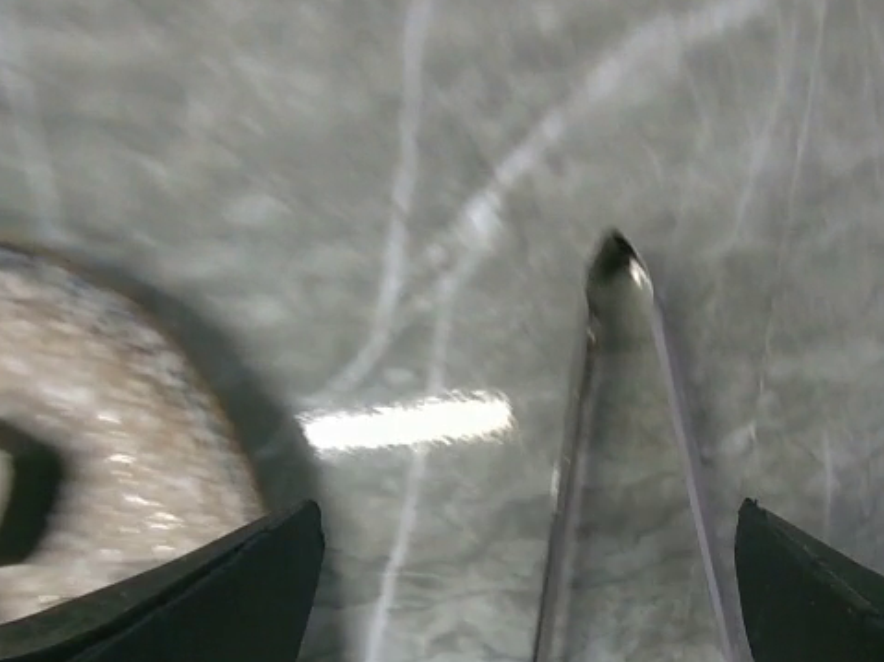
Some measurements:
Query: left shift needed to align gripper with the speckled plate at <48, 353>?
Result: yep
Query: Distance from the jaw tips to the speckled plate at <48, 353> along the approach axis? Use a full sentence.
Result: Depth-wise, along the approach, the speckled plate at <48, 353> lies in front of the fingers by 0.090 metres.
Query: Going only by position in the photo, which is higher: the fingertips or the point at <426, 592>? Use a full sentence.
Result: The fingertips are higher in the photo.
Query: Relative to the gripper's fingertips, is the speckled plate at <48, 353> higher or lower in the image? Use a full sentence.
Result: The speckled plate at <48, 353> is higher in the image.
